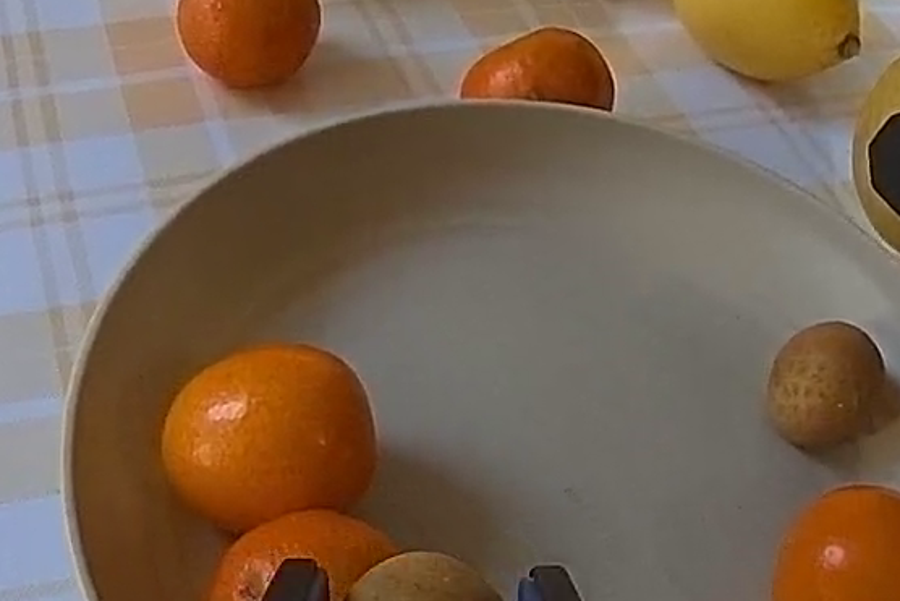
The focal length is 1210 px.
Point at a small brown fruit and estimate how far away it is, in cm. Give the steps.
Pixel: (827, 381)
Endpoints: (808, 328), (841, 441)
Apparent size = √((841 − 808)² + (441 − 328)²) = 118 px
Actual size ≈ 2.6 cm
Distance from the camera = focal length × actual size / apparent size = 1210 × 2.6 / 118 = 26.7 cm
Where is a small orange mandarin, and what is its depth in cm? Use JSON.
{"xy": [873, 579], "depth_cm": 20.9}
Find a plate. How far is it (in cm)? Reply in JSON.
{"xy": [559, 300], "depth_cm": 27.9}
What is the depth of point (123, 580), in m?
0.20
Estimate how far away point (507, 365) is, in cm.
26.5
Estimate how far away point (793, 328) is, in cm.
28.0
